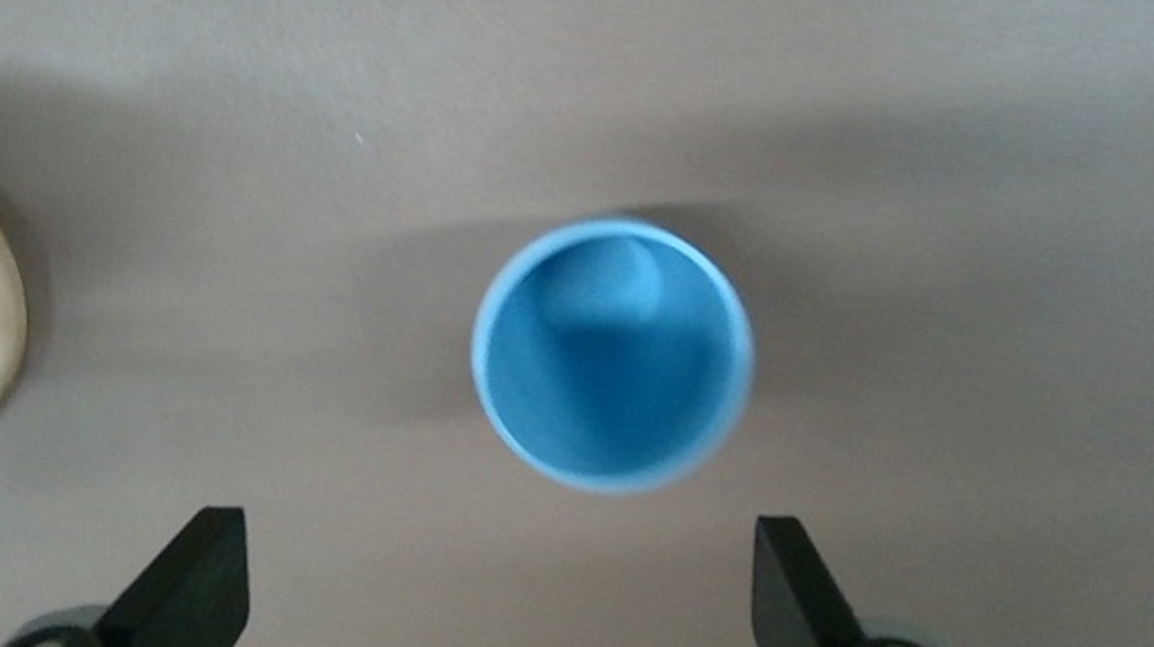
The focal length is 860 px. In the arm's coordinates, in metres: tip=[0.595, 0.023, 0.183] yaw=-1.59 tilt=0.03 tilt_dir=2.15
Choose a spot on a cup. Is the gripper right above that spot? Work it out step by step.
Cup: pixel (610, 345)
Where the gripper would land: (530, 404)
Offset right in the image ~ 0.028 m
Offset up in the image ~ 0.000 m
Image right, in the arm's axes = (cos(yaw), sin(yaw)) = (cos(-1.59), sin(-1.59)) = (-0.019, -1.000)
Image up, in the arm's axes = (-sin(yaw), cos(yaw)) = (1.000, -0.019)
Move = offset right * image right + offset up * image up = 0.028 * (-0.019, -1.000) + 0.000 * (1.000, -0.019) = (-0.001, -0.028) m
New position = tip + move = (0.595, 0.023) + (-0.001, -0.028) = (0.594, -0.005) m
Length of the move = sqrt((-0.001)**2 + (-0.028)**2) = 0.028 m
Lined up (within 0.02 m)? 0.028 >= 0.02, so no
